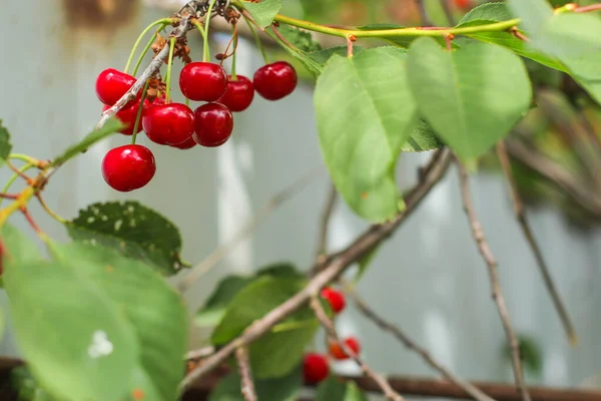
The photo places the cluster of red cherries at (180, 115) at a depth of 32.3 cm.
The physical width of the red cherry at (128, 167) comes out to 1.8 cm.
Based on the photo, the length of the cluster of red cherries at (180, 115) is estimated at 7.3 cm.
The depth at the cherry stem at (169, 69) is 32.7 cm.
